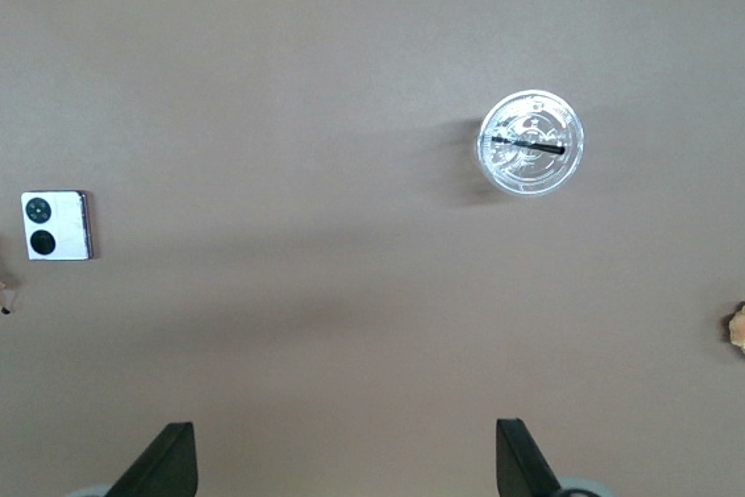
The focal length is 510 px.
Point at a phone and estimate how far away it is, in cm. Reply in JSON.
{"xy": [56, 218], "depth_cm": 61.9}
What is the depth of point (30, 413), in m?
0.686
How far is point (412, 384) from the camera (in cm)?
66.5
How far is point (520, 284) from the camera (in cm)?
63.8
